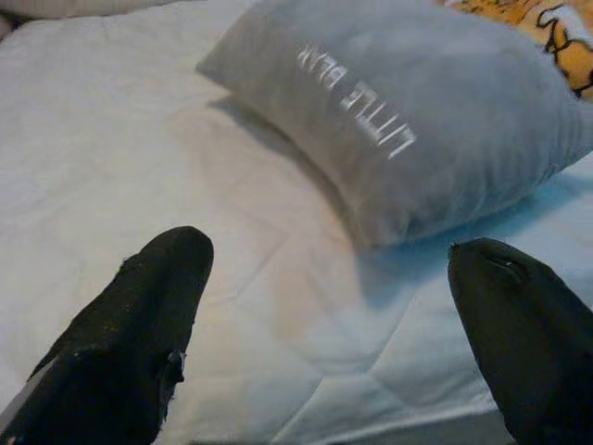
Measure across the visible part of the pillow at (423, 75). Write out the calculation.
Real size ~ 18.2 cm
Endpoints: (324, 172), (482, 19)
Size in pixels = sqrt((482 - 324)**2 + (172 - 19)**2) = 220 px
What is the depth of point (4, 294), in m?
0.314
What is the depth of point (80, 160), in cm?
45.9
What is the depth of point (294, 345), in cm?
28.9
